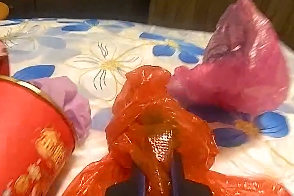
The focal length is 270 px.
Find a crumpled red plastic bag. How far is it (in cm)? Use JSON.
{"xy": [160, 114], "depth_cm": 13.0}
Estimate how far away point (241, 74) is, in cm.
16.3
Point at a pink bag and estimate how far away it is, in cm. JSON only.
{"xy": [238, 62], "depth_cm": 16.1}
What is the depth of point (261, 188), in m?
0.139
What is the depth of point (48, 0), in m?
0.821
